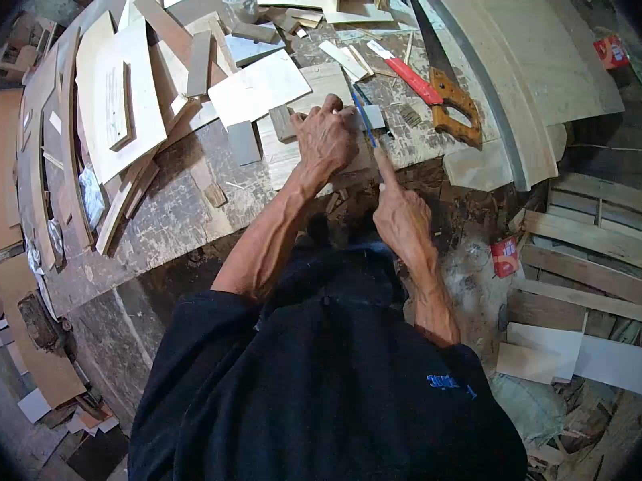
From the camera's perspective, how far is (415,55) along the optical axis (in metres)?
0.378

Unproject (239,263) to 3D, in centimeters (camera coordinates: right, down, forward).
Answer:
(-9.8, 2.8, 28.4)

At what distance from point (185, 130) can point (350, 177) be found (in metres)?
0.334

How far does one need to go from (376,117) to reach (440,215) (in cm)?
112.6

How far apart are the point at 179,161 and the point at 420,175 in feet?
4.023

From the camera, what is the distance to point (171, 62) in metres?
0.361

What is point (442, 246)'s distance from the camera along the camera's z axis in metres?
1.360

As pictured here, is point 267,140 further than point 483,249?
No

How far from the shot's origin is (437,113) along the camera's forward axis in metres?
0.382

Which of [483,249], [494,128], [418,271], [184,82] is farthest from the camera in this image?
[483,249]

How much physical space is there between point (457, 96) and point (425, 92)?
7.8 centimetres

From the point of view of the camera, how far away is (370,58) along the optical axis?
380 mm

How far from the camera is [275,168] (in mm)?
402

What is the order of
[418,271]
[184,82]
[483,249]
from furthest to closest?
[483,249]
[184,82]
[418,271]

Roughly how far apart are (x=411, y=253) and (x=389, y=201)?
7.8 cm

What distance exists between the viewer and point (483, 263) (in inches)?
53.89

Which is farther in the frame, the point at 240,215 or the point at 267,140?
the point at 240,215

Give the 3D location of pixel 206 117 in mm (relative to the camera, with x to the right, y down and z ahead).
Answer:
(-218, -234, 390)

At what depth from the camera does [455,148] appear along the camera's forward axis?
0.414 meters

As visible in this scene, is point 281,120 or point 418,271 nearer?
point 418,271

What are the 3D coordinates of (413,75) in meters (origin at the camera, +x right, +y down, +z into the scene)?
(0.177, -0.312, 0.367)

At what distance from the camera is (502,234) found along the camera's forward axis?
1.322 metres

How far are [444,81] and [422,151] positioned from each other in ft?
0.540
